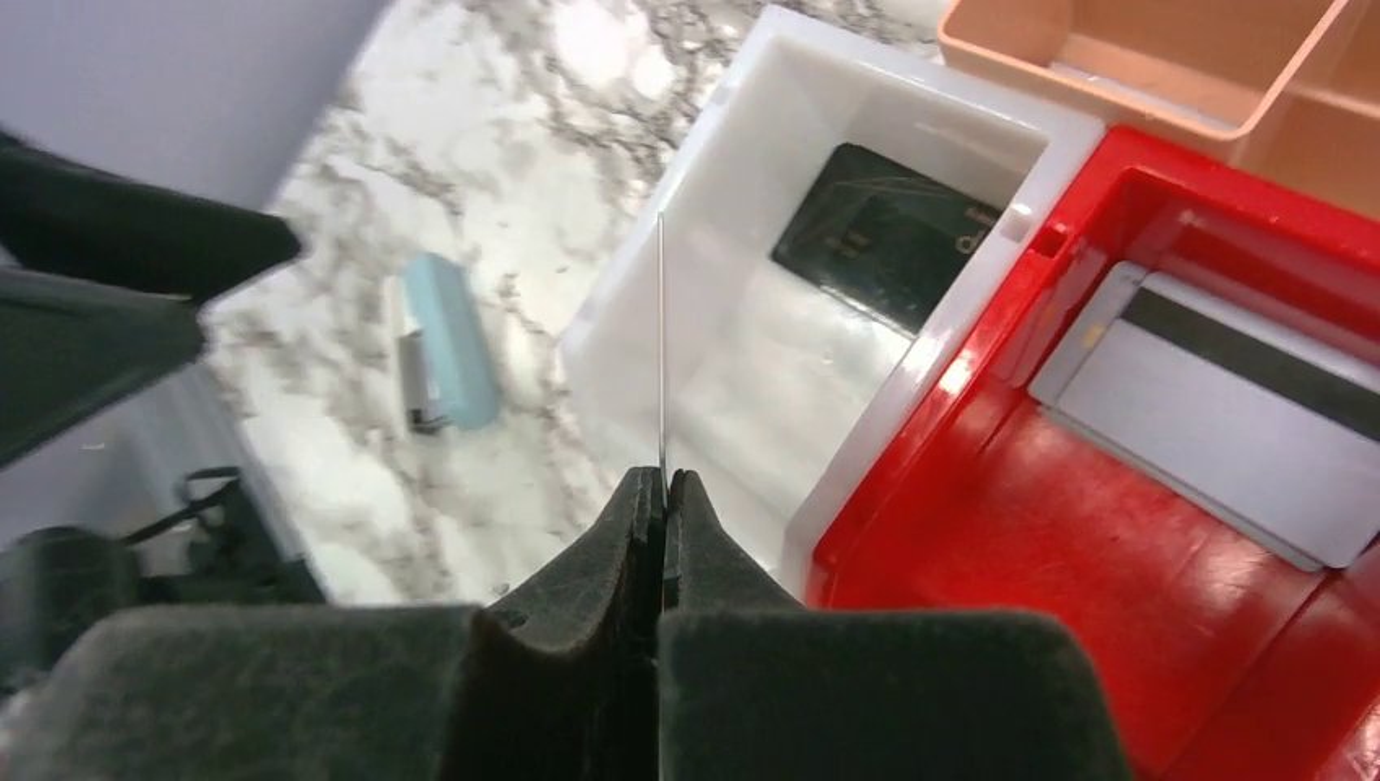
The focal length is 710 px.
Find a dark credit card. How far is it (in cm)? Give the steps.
Location: (884, 235)
Edge pixels: (851, 301), (916, 173)
Span in pixels = sqrt((916 - 851)^2 + (301 - 173)^2) = 144 px
Actual span ≈ 5.5 cm
Depth = focal length * actual span / span in pixels = 710 * 5.5 / 144 = 27.1 cm
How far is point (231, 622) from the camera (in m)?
0.03
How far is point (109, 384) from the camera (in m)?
0.14
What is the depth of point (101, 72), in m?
0.45
